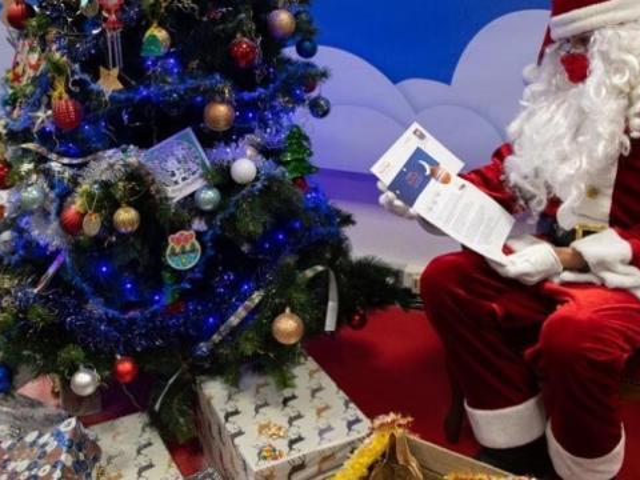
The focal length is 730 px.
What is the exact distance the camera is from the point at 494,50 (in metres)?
2.48

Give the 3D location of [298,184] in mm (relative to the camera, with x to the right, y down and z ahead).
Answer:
(-70, -175, 2314)

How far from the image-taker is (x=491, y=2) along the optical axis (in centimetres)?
242

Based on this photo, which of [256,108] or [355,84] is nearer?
[256,108]

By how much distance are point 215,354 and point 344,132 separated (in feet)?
3.52

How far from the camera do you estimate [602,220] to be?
6.56ft

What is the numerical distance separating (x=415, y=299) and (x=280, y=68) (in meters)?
1.18

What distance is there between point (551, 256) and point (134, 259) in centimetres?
118

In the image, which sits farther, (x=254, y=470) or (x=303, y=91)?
(x=303, y=91)

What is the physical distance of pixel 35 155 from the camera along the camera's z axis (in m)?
2.04

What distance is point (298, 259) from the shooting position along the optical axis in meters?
2.32

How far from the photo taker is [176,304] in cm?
222

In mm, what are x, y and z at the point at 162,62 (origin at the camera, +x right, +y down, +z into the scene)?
(-438, -494, 2032)

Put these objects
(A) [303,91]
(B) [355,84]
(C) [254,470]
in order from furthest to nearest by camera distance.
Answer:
(B) [355,84] → (A) [303,91] → (C) [254,470]

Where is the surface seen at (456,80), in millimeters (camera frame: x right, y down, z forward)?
(481, -560, 2560)

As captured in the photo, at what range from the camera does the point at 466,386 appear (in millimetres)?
2027

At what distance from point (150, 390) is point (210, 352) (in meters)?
0.38

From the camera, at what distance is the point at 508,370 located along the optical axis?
6.39ft

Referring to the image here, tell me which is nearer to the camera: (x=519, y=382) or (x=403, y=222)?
(x=519, y=382)

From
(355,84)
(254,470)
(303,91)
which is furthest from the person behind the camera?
(355,84)

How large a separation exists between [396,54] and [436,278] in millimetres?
989

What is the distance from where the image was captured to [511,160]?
2133 mm

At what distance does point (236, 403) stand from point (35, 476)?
540mm
